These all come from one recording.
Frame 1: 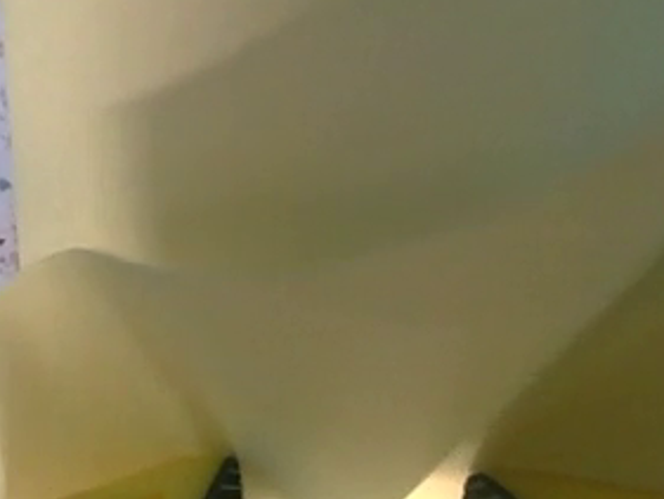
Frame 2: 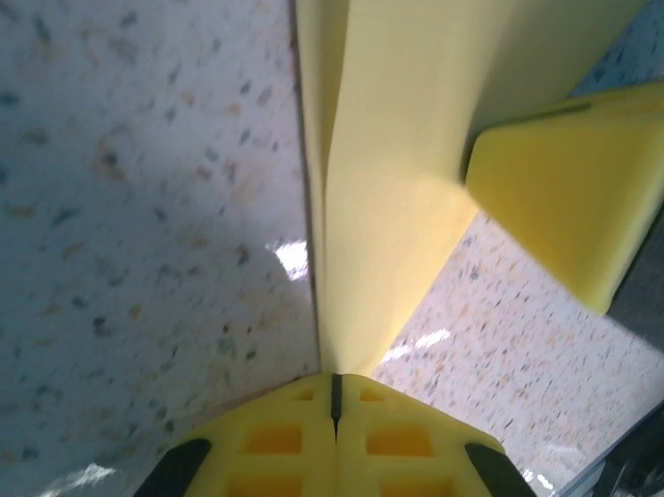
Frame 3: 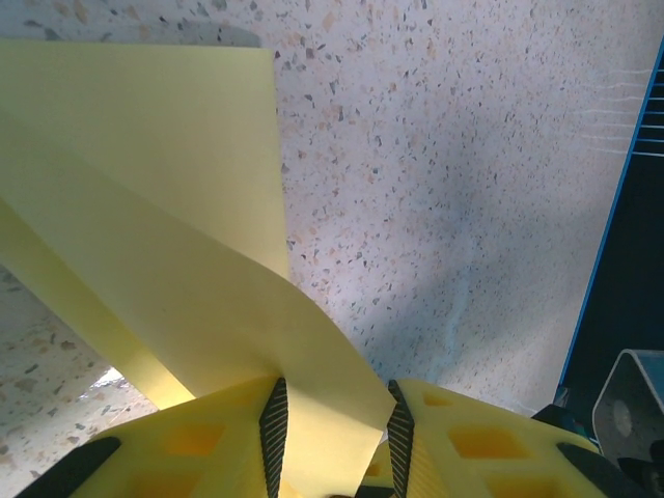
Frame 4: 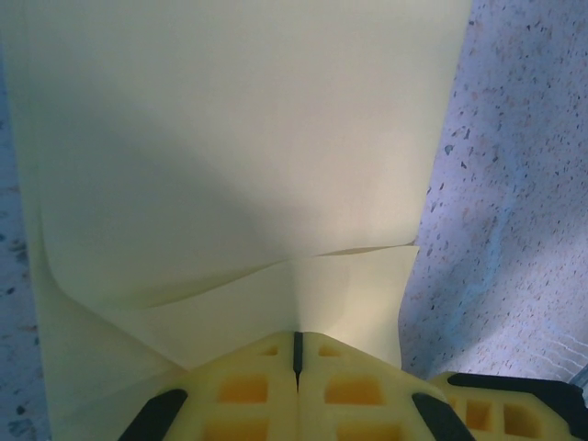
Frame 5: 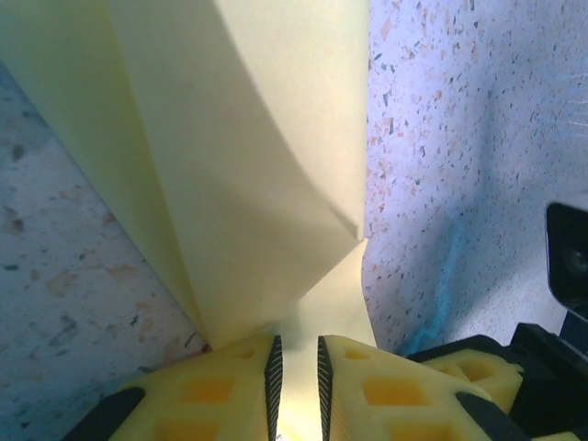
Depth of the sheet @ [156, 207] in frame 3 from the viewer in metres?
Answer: Approx. 0.086 metres.
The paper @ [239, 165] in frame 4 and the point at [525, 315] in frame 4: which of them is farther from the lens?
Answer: The point at [525, 315] in frame 4.
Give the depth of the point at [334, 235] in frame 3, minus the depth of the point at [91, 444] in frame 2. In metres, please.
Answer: 0.073 metres.
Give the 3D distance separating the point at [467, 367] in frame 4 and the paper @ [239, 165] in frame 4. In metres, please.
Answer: Approx. 0.170 metres.
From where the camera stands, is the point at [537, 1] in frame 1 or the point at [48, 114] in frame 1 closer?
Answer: The point at [537, 1] in frame 1.
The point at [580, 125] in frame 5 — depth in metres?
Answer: Approx. 0.267 metres.
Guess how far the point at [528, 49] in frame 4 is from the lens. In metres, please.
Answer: Approx. 0.118 metres.
